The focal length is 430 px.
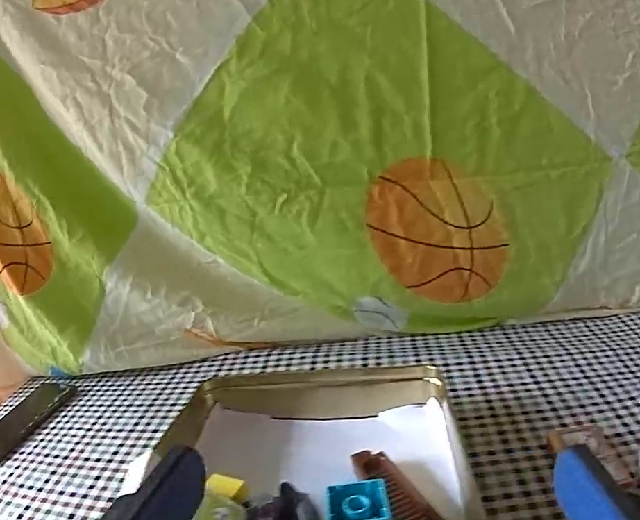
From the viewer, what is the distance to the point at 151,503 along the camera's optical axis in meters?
0.08

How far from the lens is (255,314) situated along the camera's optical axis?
481 mm

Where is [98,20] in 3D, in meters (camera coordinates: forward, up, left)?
(0.377, 0.278, 0.256)

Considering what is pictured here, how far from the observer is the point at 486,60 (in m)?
0.39

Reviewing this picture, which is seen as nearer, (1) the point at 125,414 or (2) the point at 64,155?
(1) the point at 125,414

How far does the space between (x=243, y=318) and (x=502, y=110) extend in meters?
0.37

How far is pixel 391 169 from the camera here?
41.8 cm

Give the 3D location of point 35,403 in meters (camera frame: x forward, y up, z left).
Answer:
(0.410, -0.153, 0.353)

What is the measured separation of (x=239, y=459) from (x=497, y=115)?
40.8 centimetres

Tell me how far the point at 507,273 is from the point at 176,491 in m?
0.43

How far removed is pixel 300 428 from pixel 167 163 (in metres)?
0.29

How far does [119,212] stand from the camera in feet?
1.47

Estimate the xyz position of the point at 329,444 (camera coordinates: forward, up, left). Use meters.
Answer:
(0.302, -0.140, -0.005)

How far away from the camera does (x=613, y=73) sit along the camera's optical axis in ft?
1.27

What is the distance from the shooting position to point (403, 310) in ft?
1.52

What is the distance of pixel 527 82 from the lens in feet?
1.30

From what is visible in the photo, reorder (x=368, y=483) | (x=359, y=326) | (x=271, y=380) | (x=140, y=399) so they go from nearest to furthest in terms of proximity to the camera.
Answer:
1. (x=368, y=483)
2. (x=271, y=380)
3. (x=140, y=399)
4. (x=359, y=326)

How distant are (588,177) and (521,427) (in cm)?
30.6

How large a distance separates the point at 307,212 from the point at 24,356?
17.09 inches

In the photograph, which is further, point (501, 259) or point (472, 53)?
point (501, 259)

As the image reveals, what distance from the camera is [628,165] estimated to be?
16.12 inches

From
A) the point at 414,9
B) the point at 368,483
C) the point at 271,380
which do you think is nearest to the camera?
the point at 368,483

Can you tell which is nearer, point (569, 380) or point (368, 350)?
point (569, 380)
